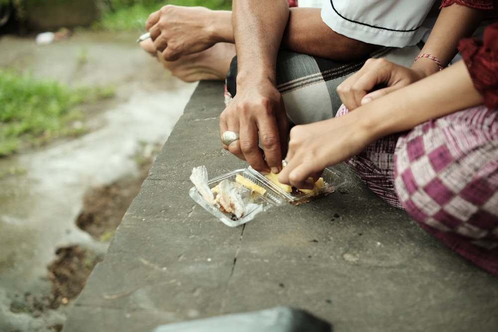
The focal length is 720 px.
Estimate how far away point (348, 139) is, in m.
0.944
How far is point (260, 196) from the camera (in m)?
1.091
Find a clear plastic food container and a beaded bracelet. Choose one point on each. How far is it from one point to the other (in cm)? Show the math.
Clear plastic food container: at (268, 195), depth ≈ 109.3 cm
Beaded bracelet: at (431, 58), depth ≈ 105.8 cm
Offset across the image ≈ 31.4 cm
Depth offset = 109.3 - 105.8 = 3.5 cm
Total distance = sqrt(offset across the image^2 + depth offset^2) = sqrt(31.4^2 + 3.5^2) = 31.6 cm
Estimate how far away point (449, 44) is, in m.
1.063
